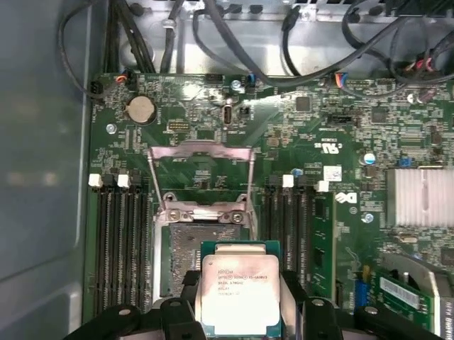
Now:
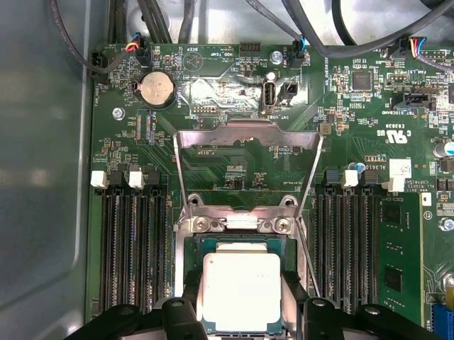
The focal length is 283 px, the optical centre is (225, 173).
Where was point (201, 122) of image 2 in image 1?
[176, 135]
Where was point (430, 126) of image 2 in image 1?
[357, 140]
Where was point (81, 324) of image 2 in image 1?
[81, 293]
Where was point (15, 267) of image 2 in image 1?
[34, 243]
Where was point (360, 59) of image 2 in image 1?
[302, 86]
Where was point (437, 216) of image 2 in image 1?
[360, 211]
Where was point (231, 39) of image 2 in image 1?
[202, 68]
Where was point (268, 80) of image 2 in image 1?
[227, 104]
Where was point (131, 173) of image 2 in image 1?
[119, 176]
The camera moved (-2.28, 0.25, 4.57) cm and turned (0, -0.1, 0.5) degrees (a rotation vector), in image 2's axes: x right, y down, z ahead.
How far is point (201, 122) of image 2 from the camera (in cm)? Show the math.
Match in image 1: (176, 135)
Lens distortion: small
Corrected for the turn = (176, 135) rotated by (0, 0.1, -0.5) degrees = (176, 135)
Disparity in x = 176 − 201 = -25 px
Pixels from centre = 176 − 225 = -49 px
Depth = (focal length × move right − pixels from centre × move ahead) ÷ disparity = (283 × (-2.28) − (-49) × 4.57) ÷ (-25) = (-645.24 − (-223.93)) ÷ (-25) = -421.31 ÷ (-25) = 16.9 cm
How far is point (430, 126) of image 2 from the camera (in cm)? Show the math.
Match in image 1: (357, 140)
Lens distortion: small
Corrected for the turn = (357, 140) rotated by (0, 0.1, -0.5) degrees = (357, 139)
Disparity in x = 357 − 430 = -73 px
Pixels from centre = 357 − 225 = 132 px
Depth = (focal length × move right − pixels from centre × move ahead) ÷ disparity = (283 × (-2.28) − 132 × 4.57) ÷ (-73) = (-645.24 − 603.24) ÷ (-73) = -1248.48 ÷ (-73) = 17.1 cm
